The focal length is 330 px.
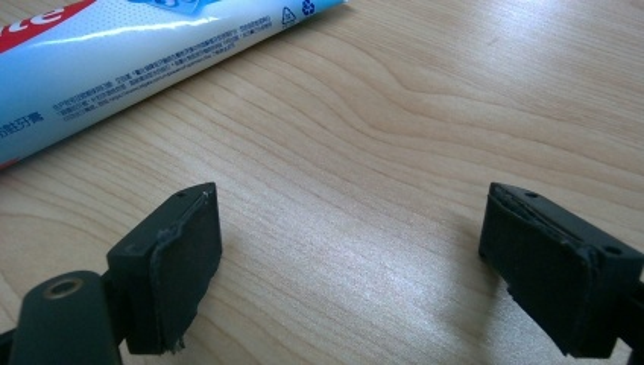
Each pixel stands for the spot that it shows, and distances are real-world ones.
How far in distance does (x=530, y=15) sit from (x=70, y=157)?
208 millimetres

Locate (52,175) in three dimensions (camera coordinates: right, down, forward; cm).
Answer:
(-9.6, -0.2, 11.7)

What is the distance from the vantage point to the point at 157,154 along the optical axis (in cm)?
12.1

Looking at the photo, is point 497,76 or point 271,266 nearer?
point 271,266

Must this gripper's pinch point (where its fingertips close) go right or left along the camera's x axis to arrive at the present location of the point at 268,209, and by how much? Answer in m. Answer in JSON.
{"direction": "left", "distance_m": 0.027}

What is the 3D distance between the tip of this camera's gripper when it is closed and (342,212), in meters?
0.005

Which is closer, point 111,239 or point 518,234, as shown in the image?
point 518,234

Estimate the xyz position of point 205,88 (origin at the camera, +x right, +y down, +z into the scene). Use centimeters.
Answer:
(-4.8, -3.8, 13.6)

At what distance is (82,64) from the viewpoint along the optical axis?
107mm

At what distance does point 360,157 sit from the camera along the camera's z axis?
11.9 centimetres

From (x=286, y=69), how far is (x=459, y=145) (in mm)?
77

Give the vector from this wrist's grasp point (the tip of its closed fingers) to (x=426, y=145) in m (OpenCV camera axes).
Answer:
(0.030, -0.020, 0.009)

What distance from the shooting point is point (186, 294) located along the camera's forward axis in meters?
0.07

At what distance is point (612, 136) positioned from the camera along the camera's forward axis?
123 millimetres

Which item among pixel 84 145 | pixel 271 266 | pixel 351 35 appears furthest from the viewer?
pixel 351 35

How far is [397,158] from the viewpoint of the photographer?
11.9cm

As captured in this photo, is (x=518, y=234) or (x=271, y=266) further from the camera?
(x=271, y=266)

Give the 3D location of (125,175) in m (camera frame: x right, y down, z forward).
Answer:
(-0.070, -0.002, 0.117)

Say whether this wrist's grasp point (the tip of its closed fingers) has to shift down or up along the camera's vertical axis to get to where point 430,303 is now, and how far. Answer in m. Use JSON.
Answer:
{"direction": "down", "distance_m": 0.029}

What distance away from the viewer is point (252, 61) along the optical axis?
0.14 metres

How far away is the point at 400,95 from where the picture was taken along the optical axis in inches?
5.25

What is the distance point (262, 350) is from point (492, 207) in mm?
72

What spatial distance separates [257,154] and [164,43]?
5.2cm

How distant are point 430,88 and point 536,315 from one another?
0.09m

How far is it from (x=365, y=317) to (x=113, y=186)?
0.10m

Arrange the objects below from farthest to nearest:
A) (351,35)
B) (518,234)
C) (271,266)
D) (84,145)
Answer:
(351,35)
(84,145)
(271,266)
(518,234)

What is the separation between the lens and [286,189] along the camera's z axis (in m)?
0.11
